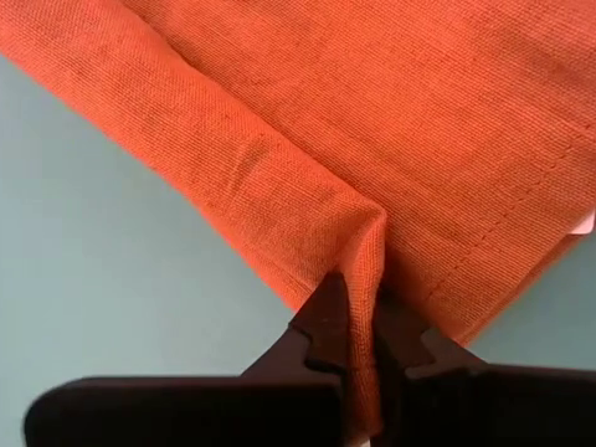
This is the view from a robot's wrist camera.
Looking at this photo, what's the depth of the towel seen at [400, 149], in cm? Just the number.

12.0

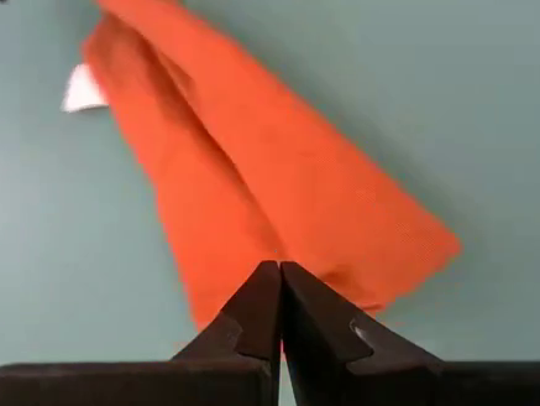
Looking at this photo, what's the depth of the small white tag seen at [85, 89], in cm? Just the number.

26.6

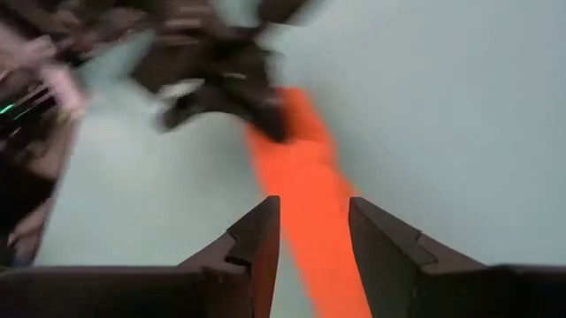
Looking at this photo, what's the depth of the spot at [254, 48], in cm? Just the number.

24.2

